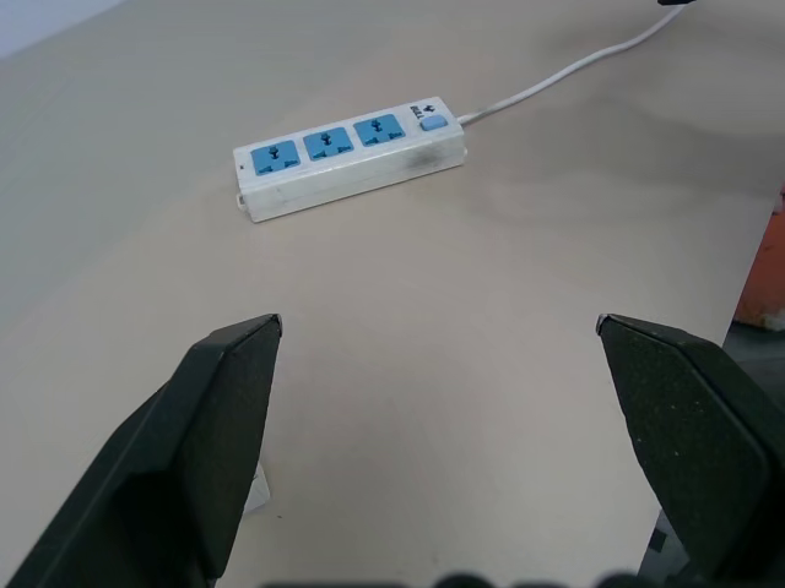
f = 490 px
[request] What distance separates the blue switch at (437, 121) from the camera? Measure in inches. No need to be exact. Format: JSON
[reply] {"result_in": 15}
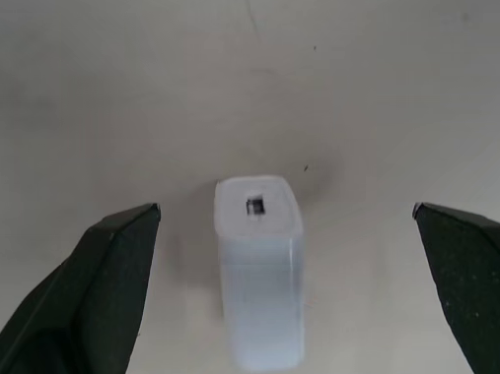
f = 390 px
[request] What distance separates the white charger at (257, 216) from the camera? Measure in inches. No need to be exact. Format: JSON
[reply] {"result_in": 4}
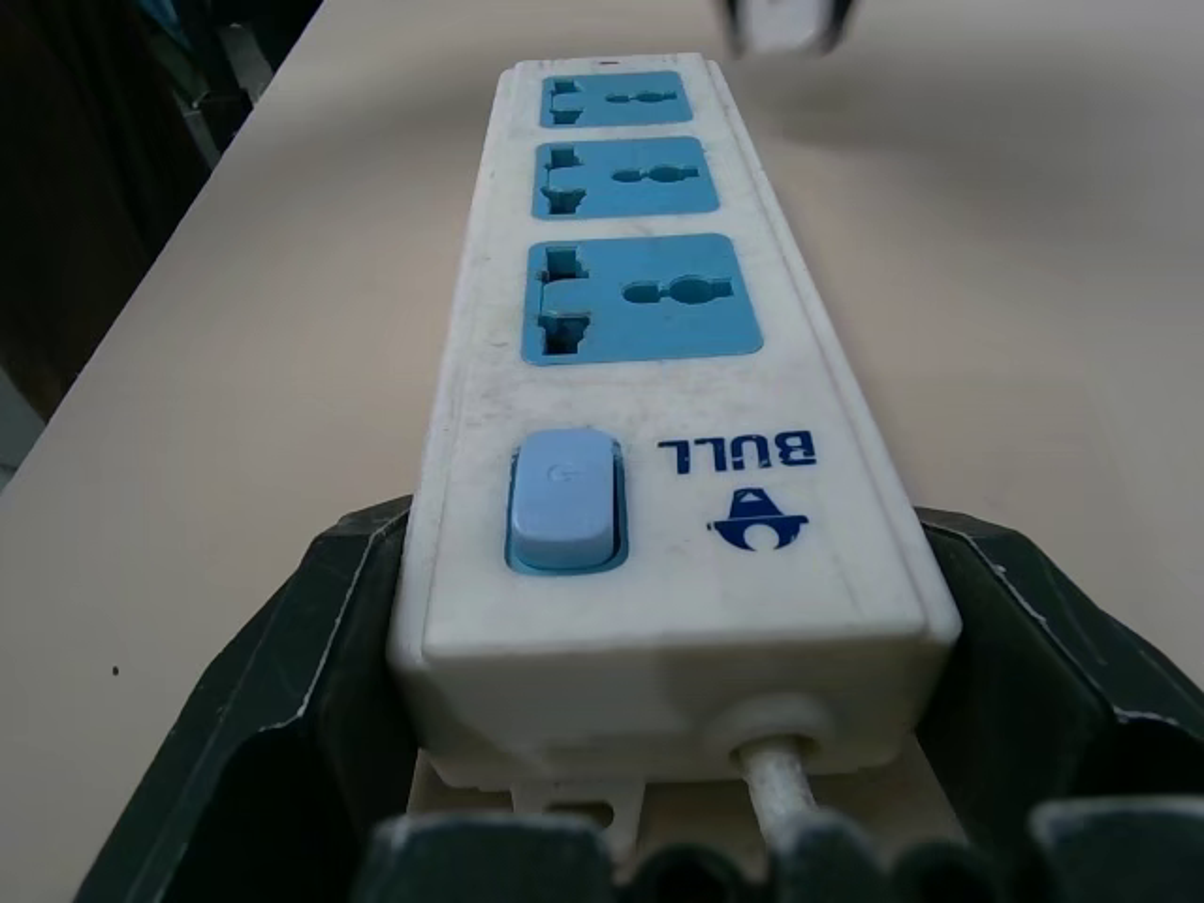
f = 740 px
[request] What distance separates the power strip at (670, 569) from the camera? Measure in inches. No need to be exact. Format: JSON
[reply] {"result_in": 3}
